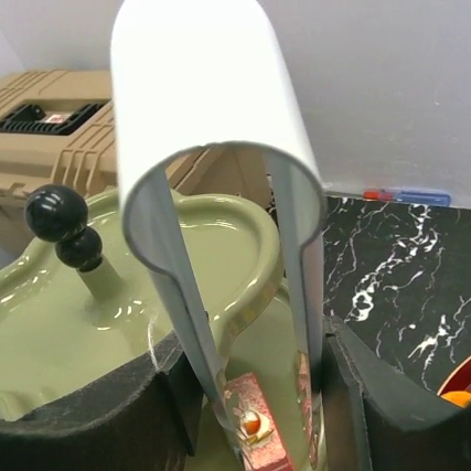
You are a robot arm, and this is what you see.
Prompt: Picture the camera frozen in place: which way must the black knob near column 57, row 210 move to reach the horizontal centre of the image?
Response: Right

Prompt: Can you confirm whether the black knob is narrower than 40 mm?
Response: Yes

